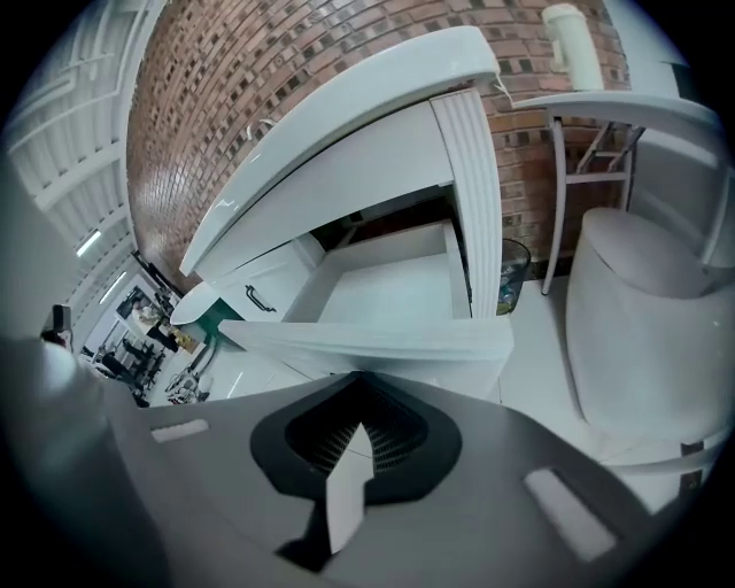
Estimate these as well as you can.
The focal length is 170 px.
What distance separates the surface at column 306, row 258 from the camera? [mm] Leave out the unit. 348
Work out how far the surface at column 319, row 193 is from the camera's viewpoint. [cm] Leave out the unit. 23.9
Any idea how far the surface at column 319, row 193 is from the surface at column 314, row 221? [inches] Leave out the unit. 2.0
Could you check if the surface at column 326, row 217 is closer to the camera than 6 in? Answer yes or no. no
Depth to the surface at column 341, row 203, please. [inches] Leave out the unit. 9.6
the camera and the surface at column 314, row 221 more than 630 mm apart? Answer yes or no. no
